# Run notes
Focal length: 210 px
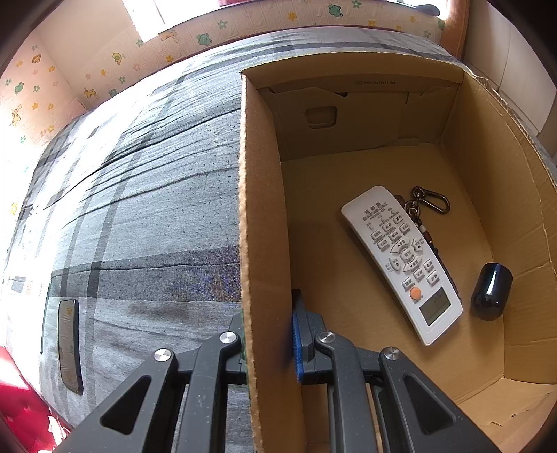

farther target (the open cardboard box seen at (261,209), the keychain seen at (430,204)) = The keychain
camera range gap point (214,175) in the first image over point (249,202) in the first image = 16.4 centimeters
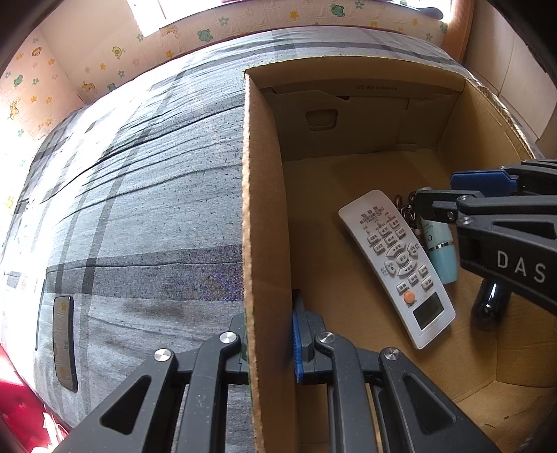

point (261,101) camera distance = 13.2 centimeters
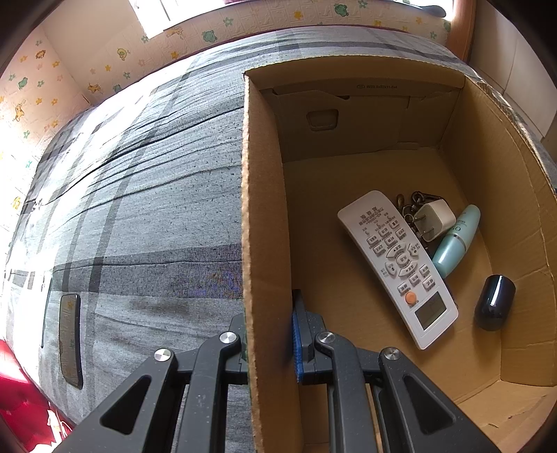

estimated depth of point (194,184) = 25.3 centimeters
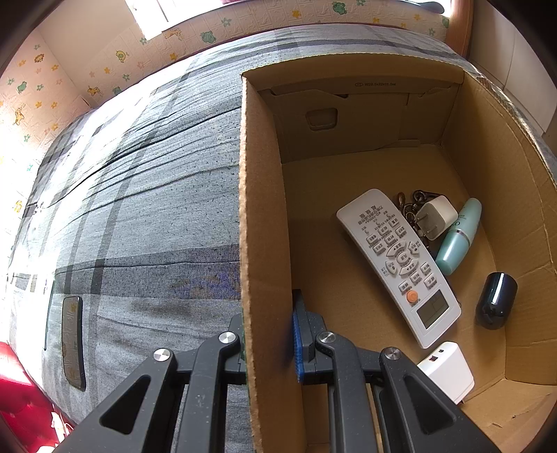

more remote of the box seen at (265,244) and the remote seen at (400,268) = The remote
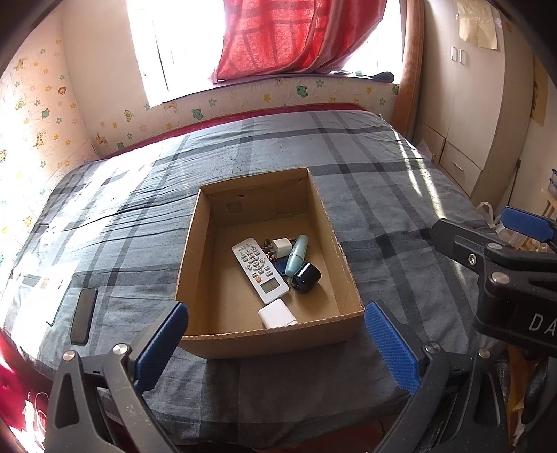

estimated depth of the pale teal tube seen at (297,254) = 37.0 centimeters
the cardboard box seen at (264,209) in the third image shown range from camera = 9.7 centimeters
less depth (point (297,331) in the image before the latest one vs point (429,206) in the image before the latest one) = Point (297,331) in the image before the latest one
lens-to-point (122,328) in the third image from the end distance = 18.6 centimeters
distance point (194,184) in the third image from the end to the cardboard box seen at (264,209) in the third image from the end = 19.2 centimeters
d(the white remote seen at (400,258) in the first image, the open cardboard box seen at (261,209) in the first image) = 11.6 centimeters
